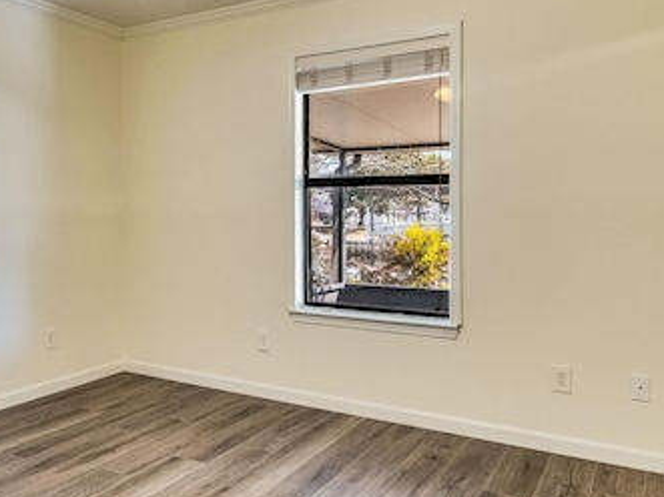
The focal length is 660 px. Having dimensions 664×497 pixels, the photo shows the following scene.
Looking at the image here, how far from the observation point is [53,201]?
382 centimetres

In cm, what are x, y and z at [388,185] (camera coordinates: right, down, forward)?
(30, -36, 376)

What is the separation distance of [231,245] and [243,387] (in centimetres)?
87

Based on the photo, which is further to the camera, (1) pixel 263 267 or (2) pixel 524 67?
(1) pixel 263 267

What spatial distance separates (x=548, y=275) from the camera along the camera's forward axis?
128 inches

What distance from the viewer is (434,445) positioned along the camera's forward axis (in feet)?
10.8

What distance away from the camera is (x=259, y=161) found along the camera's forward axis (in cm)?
393

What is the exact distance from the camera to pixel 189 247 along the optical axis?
4178mm

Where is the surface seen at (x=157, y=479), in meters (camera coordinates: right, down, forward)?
(-0.74, 0.97, 2.74)

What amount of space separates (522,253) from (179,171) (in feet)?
7.02

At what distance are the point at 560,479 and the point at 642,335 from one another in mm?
715

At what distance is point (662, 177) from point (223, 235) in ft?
7.62

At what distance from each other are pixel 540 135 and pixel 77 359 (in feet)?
9.82

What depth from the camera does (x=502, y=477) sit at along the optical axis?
296 centimetres

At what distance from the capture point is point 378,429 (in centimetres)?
350

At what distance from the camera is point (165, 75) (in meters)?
4.19

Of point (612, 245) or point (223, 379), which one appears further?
point (223, 379)

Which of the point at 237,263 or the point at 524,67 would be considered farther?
the point at 237,263

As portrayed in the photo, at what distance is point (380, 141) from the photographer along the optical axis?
12.5ft

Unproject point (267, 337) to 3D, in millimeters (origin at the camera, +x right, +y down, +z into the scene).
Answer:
(-398, 533, 3968)

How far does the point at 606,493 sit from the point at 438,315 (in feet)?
3.73
